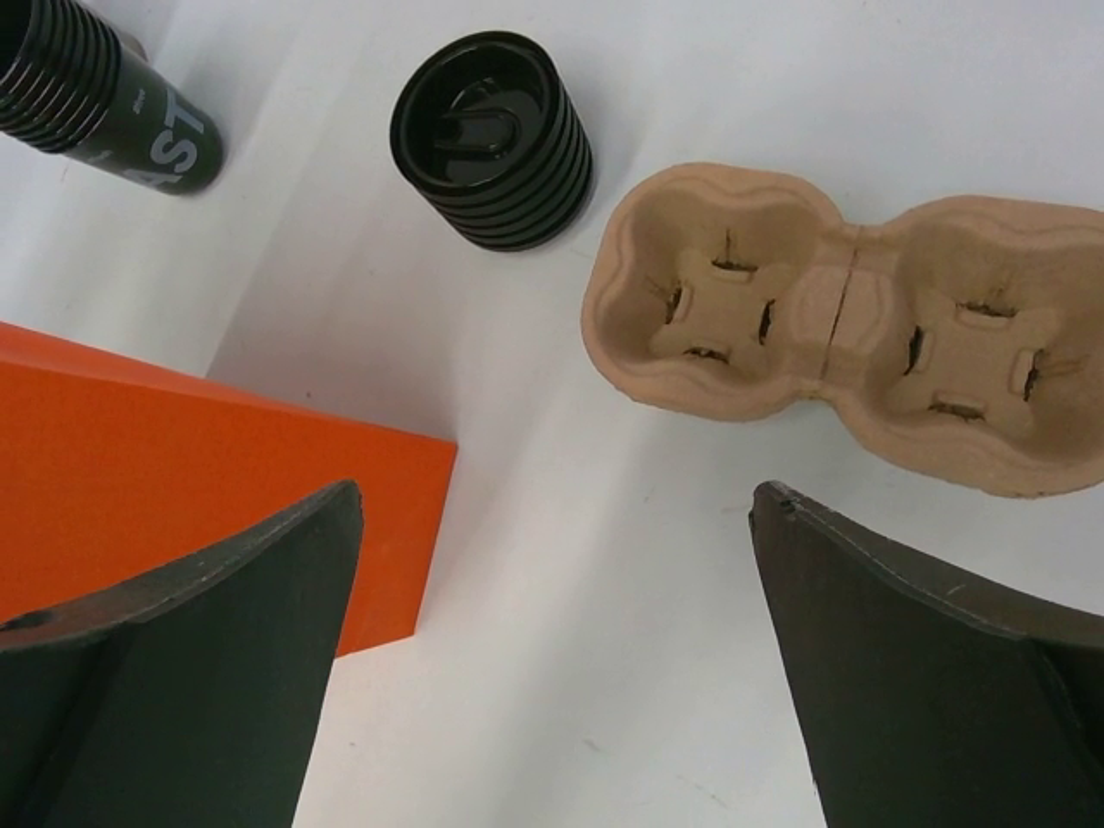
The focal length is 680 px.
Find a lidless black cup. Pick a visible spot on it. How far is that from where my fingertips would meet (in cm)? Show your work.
Where the fingertips would meet: pixel (554, 495), depth ≈ 14.9 cm
Lidless black cup: pixel (81, 99), depth ≈ 38.5 cm
Forward = object depth − fingertip depth = 38.5 − 14.9 = 23.6 cm
Right of the fingertips ≈ -27.5 cm
Down from the fingertips ≈ -20.1 cm
Distance = √(forward² + right² + down²) = √(23.6² + (-27.5)² + (-20.1)²) = 41.4 cm
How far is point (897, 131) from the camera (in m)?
0.33
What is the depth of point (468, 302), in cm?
39.6
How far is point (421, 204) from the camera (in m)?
0.42
